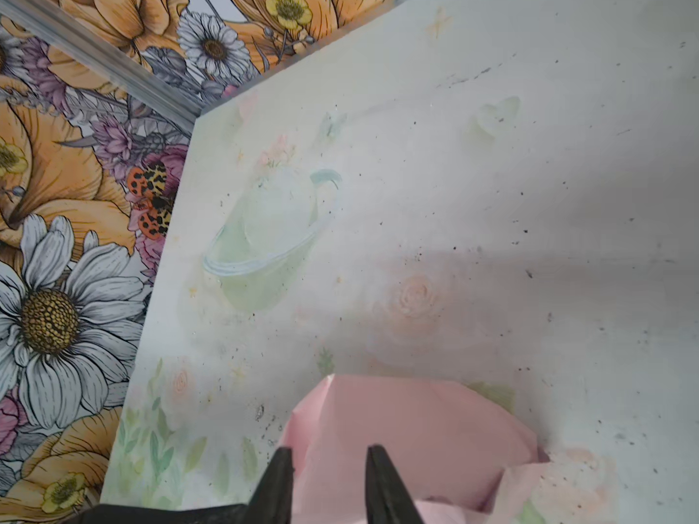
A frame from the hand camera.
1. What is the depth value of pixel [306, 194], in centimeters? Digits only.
41.0
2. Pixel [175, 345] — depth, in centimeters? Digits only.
49.9
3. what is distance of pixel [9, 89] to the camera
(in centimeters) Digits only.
49.4
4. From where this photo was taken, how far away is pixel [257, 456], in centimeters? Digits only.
34.3
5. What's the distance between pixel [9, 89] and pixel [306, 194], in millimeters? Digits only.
521
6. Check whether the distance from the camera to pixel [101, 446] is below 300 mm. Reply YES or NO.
NO.
